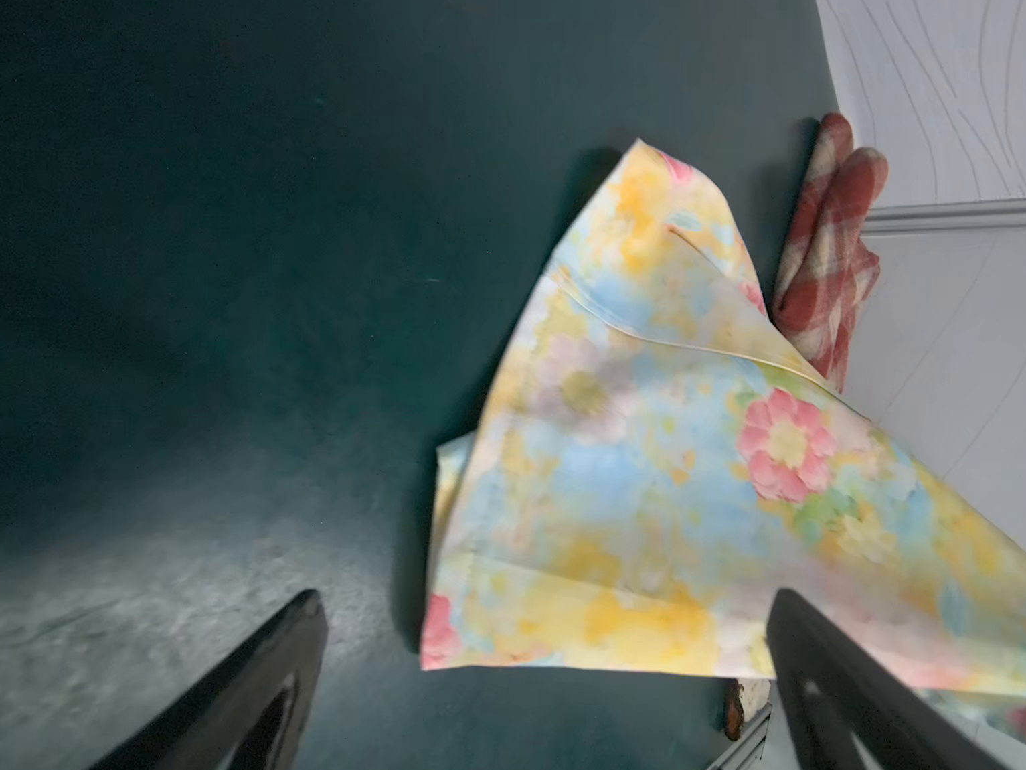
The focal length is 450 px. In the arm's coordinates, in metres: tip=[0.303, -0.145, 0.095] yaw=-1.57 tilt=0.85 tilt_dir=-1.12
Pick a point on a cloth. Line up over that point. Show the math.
Cloth: at (665, 480)
Spot straight below the gripper: (357, 498)
Error right in the image ≈ 0.125 m
Error up in the image ≈ -0.015 m (as if seen from straight overhead; perspective puts the point's pixel above the landing spot)
Image right, in the arm's axes = (cos(yaw), sin(yaw)) = (cos(-1.57), sin(-1.57)) = (0.001, -1.000)
Image up, in the arm's axes = (-sin(yaw), cos(yaw)) = (1.000, 0.001)
Move = error right × image right + error up × image up = 0.125 × (0.001, -1.000) + (-0.015) × (1.000, 0.001) = (-0.015, -0.125) m
New position = tip + move = (0.303, -0.145) + (-0.015, -0.125) = (0.288, -0.270) m
Distance to move = √((-0.015)² + (-0.125)²) = 0.126 m
Already lined up (within 0.02 m)? 0.126 ≥ 0.02, so no
